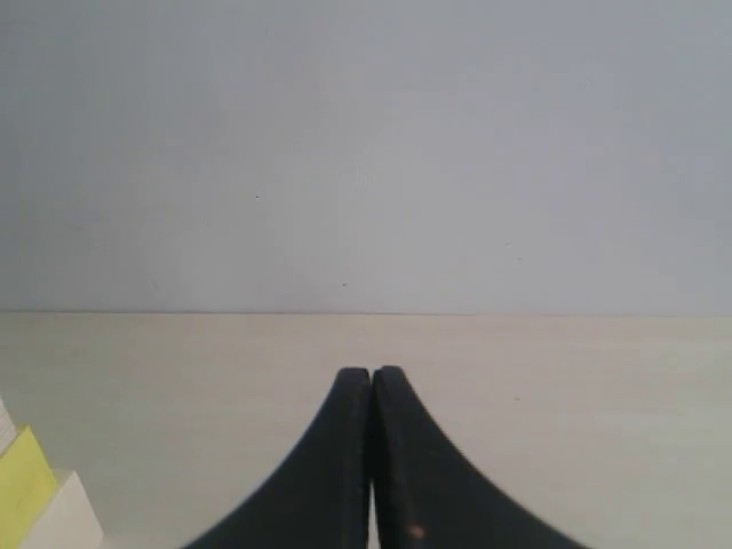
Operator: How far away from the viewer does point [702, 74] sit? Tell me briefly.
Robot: Relative to the camera, point [702, 74] sits at a depth of 53.6 centimeters.
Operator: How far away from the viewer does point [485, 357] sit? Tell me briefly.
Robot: Relative to the camera, point [485, 357] sits at a depth of 63.2 centimeters.
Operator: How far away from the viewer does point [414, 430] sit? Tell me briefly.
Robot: Relative to the camera, point [414, 430] sits at a depth of 8.9 centimeters.
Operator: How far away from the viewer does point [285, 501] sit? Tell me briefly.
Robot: Relative to the camera, point [285, 501] sits at a depth of 7.1 centimeters.
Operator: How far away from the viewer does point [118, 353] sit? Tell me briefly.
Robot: Relative to the camera, point [118, 353] sits at a depth of 68.2 centimeters.
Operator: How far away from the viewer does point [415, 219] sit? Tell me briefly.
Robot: Relative to the camera, point [415, 219] sits at a depth of 64.8 centimeters.
